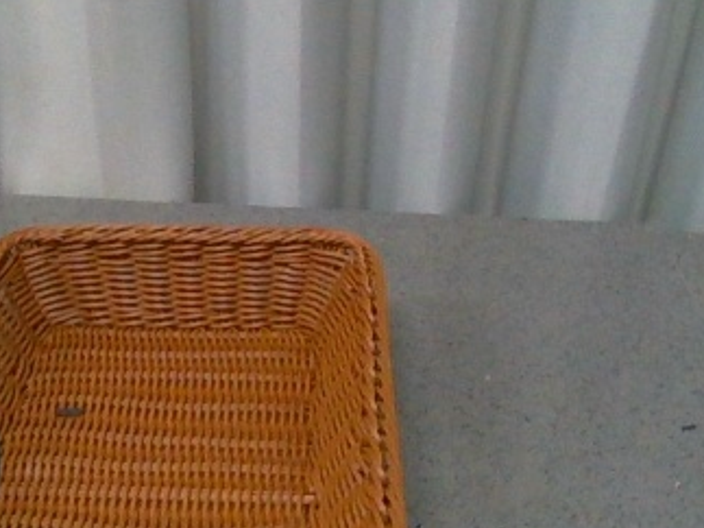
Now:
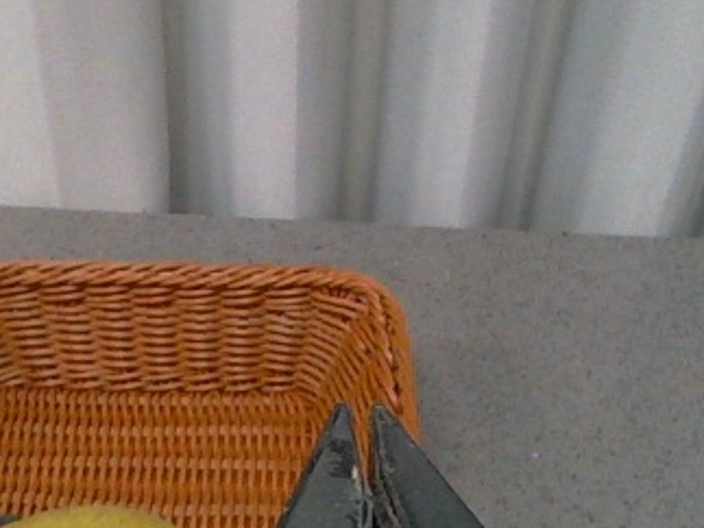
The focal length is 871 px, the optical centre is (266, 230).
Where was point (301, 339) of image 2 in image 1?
[302, 286]
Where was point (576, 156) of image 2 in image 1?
[534, 153]
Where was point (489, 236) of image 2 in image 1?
[460, 220]
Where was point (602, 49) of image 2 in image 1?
[552, 63]
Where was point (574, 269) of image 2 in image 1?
[530, 245]
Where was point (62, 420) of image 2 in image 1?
[113, 347]
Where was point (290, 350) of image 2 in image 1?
[293, 295]
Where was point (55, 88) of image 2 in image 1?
[102, 94]
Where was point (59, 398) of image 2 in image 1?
[110, 332]
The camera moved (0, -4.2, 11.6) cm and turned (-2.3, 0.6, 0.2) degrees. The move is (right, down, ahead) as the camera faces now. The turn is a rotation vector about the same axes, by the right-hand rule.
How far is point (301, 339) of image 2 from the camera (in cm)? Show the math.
In image 1: (302, 286)
Lens distortion: small
With the camera's turn undone = (302, 286) rotated by (2.3, -0.6, -0.2) degrees = (293, 251)
Disparity in y = 251 − 339 = -88 px
Pixels from centre = 251 − 230 = 21 px
Depth = (focal length × move down − pixels from centre × move ahead) ÷ disparity = (871 × (-4.2) − 21 × 11.6) ÷ (-88) = (-3658.2 − 243.6) ÷ (-88) = -3901.8 ÷ (-88) = 44.3 cm
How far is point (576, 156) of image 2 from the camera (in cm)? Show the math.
In image 1: (534, 153)
Lens distortion: small
With the camera's turn undone = (534, 153) rotated by (2.3, -0.6, -0.2) degrees = (525, 117)
Disparity in x = 525 − 576 = -51 px
Pixels from centre = 525 − 266 = 259 px
Depth = (focal length × move right − pixels from centre × move ahead) ÷ disparity = (871 × 0 − 259 × 11.6) ÷ (-51) = (0 − 3004.4) ÷ (-51) = -3004.4 ÷ (-51) = 58.9 cm
